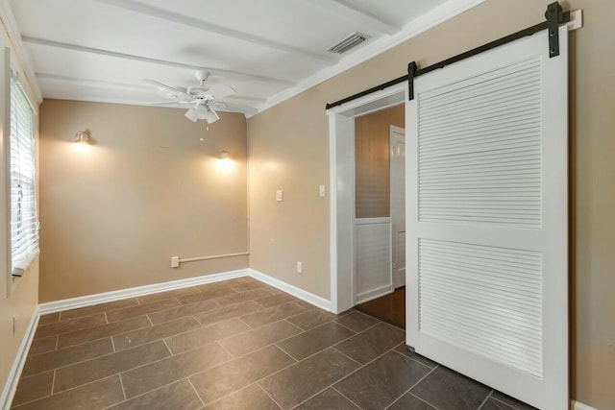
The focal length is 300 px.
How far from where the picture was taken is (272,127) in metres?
4.08

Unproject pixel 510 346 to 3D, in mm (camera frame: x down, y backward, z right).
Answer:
(844, -1781, 1215)

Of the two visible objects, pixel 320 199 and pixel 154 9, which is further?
pixel 320 199

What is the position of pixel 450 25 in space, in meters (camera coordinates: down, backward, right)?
(-1.25, -2.08, 1.00)

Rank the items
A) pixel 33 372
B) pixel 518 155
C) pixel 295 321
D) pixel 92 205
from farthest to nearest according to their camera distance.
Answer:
pixel 92 205 > pixel 295 321 > pixel 33 372 > pixel 518 155

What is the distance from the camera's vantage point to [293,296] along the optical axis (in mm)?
3684

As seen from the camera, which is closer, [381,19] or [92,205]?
[381,19]

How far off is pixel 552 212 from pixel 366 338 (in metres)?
1.69

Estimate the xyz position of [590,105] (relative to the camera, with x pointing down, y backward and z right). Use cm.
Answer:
(-51, -152, 145)

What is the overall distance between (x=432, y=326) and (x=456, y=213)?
2.81ft

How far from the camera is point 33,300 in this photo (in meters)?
2.98

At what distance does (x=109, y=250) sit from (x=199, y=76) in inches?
95.1

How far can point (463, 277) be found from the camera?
79.1 inches

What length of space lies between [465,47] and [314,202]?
1.97 m

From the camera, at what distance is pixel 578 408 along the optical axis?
5.18 feet

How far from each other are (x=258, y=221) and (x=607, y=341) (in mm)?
3757

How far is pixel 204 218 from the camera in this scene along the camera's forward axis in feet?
14.2

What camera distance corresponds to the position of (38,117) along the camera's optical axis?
131 inches

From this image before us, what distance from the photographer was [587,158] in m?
1.54

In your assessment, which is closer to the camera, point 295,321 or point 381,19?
point 381,19

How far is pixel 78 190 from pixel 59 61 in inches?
58.2

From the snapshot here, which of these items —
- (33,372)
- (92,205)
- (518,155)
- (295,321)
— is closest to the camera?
(518,155)

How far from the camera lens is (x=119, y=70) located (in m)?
2.93
